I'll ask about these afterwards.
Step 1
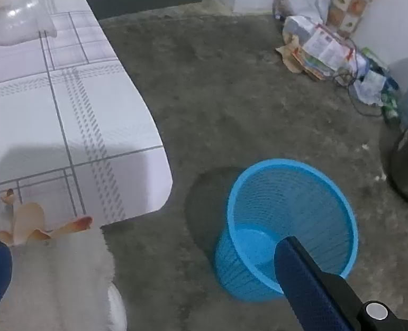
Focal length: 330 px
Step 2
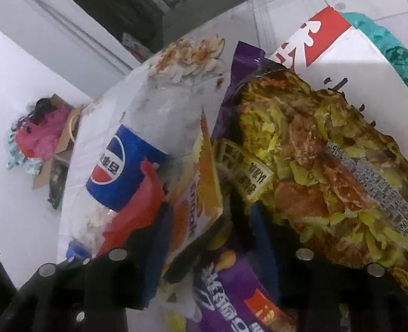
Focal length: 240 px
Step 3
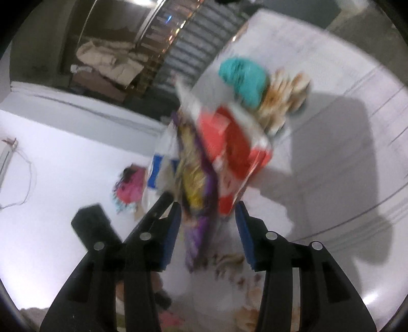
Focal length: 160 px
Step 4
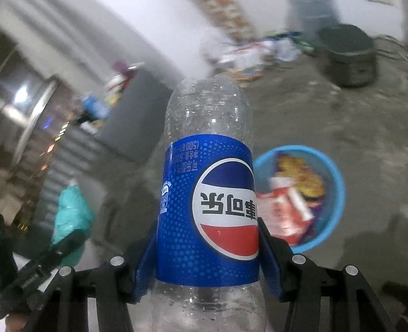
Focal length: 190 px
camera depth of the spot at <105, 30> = 92.7 cm
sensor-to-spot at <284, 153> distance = 43.2 cm
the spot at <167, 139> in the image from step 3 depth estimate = 53.6 cm
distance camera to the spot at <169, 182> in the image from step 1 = 21.0 cm
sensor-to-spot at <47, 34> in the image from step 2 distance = 86.7 cm
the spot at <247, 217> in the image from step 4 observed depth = 9.3 cm
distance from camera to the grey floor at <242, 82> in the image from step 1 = 104.0 cm
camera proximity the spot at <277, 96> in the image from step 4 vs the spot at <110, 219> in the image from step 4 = the spot at <277, 96> in the image from step 4
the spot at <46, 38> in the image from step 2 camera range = 87.0 cm
